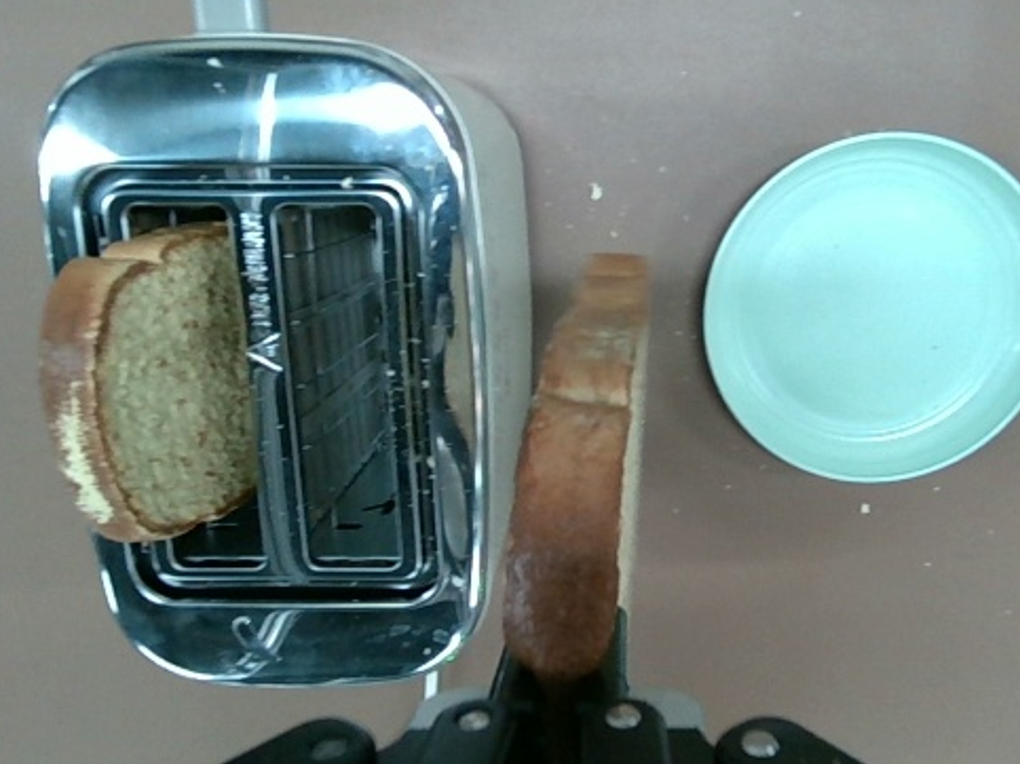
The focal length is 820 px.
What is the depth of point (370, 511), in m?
0.326
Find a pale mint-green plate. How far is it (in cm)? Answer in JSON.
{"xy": [883, 307], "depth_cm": 47.1}
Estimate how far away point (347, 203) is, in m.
0.280
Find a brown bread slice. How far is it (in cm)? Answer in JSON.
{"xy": [148, 383], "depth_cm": 26.8}
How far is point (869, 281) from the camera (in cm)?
46.7
